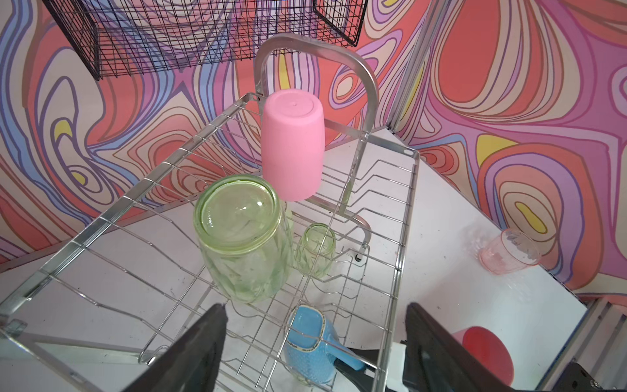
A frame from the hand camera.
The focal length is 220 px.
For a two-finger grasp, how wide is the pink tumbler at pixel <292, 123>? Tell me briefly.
Close to 6.8 cm.
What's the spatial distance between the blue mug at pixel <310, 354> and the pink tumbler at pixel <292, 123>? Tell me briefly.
25.6 cm
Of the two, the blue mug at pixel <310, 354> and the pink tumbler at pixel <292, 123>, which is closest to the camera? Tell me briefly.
The pink tumbler is the nearer one.
